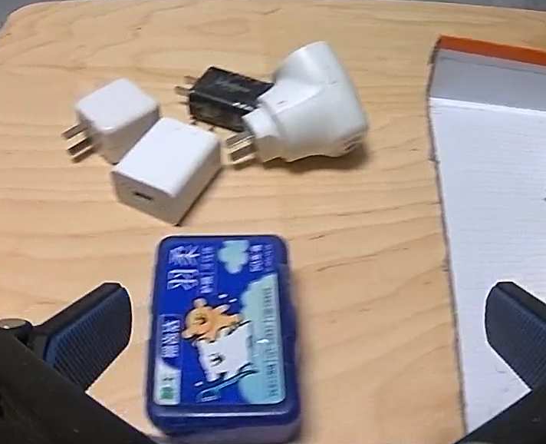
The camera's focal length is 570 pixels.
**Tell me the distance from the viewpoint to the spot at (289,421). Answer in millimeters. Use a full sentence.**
The estimated depth of the spot at (289,421) from the camera is 202 millimeters.

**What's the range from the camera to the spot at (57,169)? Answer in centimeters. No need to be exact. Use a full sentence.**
In camera coordinates, the spot at (57,169) has a depth of 32 centimeters.

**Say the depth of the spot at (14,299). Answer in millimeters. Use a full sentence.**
Seen from the camera, the spot at (14,299) lies at a depth of 262 millimeters.

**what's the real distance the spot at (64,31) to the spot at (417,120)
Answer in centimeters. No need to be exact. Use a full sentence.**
The actual distance between the spot at (64,31) and the spot at (417,120) is close to 28 centimeters.

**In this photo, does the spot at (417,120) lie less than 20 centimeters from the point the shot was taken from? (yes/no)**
No.

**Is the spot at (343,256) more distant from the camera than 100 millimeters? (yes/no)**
Yes.

